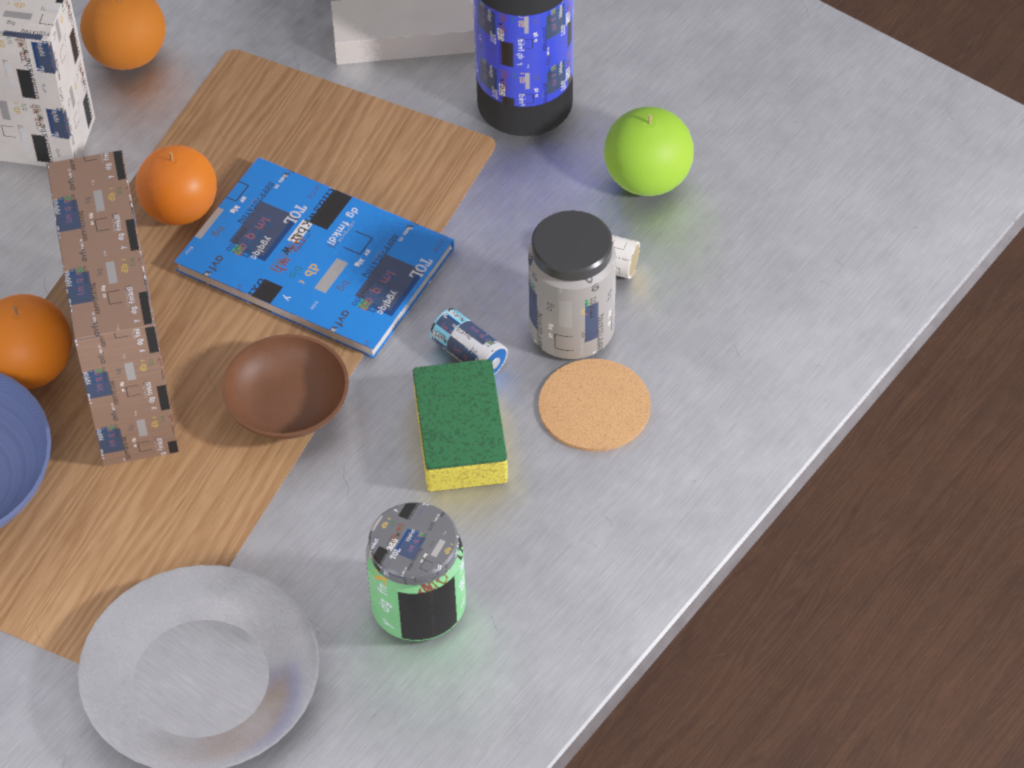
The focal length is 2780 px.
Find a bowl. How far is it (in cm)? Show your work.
Pixel: (285, 386)
Edge pixels: (221, 386), (348, 386)
Size in the image = 348 − 221 = 127 px
True size ≈ 10.6 cm
Depth = focal length × true size / size in the image = 2780 × 10.6 / 127 = 232.0 cm
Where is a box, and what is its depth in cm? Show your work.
Pixel: (111, 308)
Edge pixels: (83, 157), (138, 459)
Size in the image = √((138 − 83)² + (459 − 157)²) = 307 px
True size ≈ 25.3 cm
Depth = focal length × true size / size in the image = 2780 × 25.3 / 307 = 229.1 cm
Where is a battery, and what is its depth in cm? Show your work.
Pixel: (466, 339)
Edge pixels: (436, 319), (500, 367)
Size in the image = √((500 − 436)² + (367 − 319)²) = 80 px
True size ≈ 6.9 cm
Depth = focal length × true size / size in the image = 2780 × 6.9 / 80 = 239.8 cm
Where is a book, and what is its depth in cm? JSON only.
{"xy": [315, 256], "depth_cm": 242.6}
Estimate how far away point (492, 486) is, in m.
2.294
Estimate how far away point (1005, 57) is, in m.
3.543
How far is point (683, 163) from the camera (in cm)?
243.9
